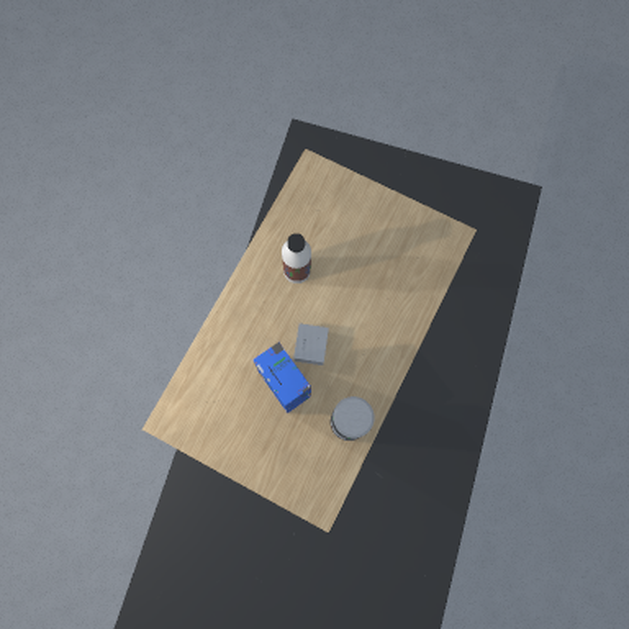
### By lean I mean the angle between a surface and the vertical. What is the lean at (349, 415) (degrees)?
around 90°

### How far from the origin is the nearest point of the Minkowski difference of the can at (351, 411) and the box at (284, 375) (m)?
around 0.048 metres

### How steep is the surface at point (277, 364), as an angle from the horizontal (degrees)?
around 0°

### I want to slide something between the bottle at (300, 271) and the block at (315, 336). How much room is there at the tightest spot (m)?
around 0.085 metres

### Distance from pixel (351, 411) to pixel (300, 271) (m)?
around 0.270 metres

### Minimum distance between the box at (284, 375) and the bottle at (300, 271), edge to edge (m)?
around 0.143 metres

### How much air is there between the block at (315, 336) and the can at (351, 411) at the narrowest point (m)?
around 0.079 metres

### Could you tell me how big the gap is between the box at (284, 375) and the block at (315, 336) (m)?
around 0.013 metres

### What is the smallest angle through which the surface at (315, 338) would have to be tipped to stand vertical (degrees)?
around 89°

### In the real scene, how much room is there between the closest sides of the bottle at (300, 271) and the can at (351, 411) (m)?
around 0.242 metres

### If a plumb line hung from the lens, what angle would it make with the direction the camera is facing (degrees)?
around 14°

